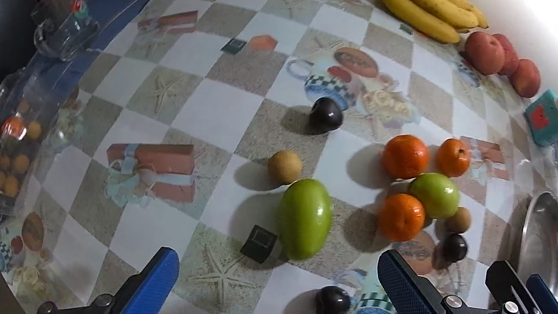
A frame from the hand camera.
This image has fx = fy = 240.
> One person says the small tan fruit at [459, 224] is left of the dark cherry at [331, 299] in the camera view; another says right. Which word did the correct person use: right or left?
right
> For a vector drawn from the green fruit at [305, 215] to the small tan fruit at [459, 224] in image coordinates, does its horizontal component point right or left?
right
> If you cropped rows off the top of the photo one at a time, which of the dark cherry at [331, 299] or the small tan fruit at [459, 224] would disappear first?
the small tan fruit
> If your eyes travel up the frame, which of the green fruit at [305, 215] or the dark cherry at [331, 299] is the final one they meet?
the green fruit
